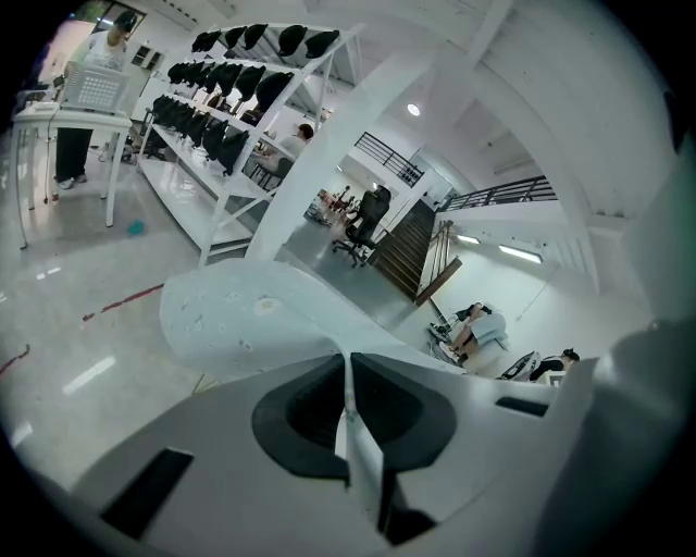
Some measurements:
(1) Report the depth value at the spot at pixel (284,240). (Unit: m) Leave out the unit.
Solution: 1.5
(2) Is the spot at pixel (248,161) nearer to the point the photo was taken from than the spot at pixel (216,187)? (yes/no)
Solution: No.
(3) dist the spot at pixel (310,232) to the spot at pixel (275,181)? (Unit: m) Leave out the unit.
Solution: 1.1
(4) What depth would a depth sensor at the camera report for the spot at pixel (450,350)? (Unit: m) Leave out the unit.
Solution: 2.2
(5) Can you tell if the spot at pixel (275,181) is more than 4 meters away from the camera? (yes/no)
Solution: No.
